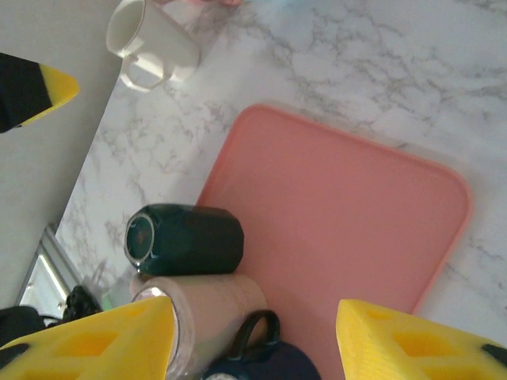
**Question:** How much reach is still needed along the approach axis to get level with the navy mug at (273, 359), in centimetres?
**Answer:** 11.5 centimeters

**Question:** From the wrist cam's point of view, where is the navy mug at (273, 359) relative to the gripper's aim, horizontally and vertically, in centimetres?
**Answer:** 1.6 centimeters right, 17.3 centimeters down

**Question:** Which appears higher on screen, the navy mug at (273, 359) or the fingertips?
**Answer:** The fingertips

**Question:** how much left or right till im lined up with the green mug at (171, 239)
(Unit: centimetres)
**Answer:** 7.8 centimeters left

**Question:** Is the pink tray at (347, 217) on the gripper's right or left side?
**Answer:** Right

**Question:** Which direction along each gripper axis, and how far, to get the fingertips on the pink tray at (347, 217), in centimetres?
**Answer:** 8.6 centimeters right, 7.3 centimeters down, 19.0 centimeters forward

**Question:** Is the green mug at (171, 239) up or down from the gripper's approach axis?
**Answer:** Down

